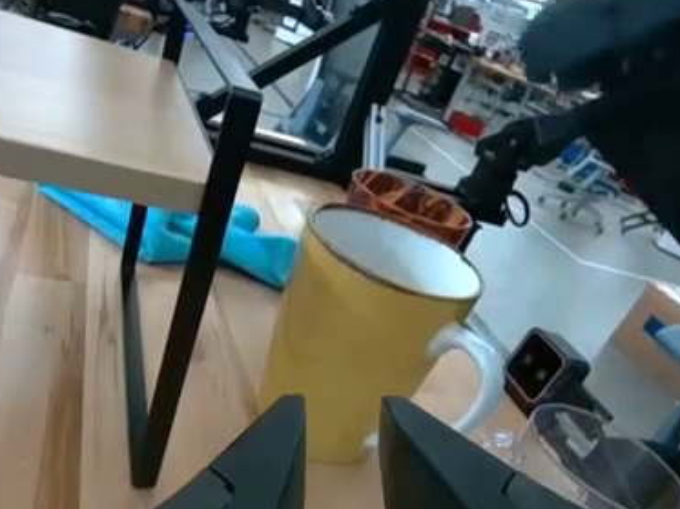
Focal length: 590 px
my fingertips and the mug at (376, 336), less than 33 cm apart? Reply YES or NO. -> YES
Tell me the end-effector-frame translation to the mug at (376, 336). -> right 2.6 cm, then down 4.6 cm, then forward 16.2 cm
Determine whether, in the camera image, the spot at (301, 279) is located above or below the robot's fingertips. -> above
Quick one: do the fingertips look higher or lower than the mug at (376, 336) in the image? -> lower
